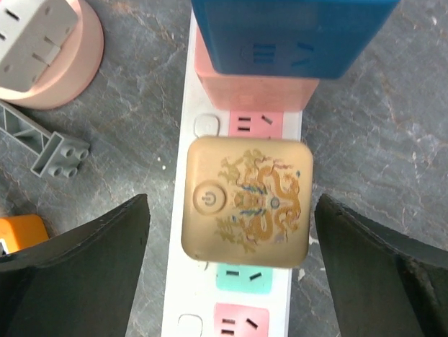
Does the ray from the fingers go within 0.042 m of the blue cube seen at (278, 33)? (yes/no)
no
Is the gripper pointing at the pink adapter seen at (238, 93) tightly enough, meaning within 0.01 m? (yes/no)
no
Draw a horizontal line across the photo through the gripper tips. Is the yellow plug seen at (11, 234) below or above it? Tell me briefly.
In the photo, the yellow plug seen at (11, 234) is below the gripper tips.
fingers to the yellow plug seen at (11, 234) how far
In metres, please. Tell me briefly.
0.164 m, roughly.
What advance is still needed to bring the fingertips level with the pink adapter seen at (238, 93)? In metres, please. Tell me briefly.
That'd be 0.051 m.
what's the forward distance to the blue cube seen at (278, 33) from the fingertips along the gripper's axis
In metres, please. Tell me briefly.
The blue cube seen at (278, 33) is 0.011 m ahead.
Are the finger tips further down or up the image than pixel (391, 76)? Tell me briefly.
The finger tips are further down in the image.
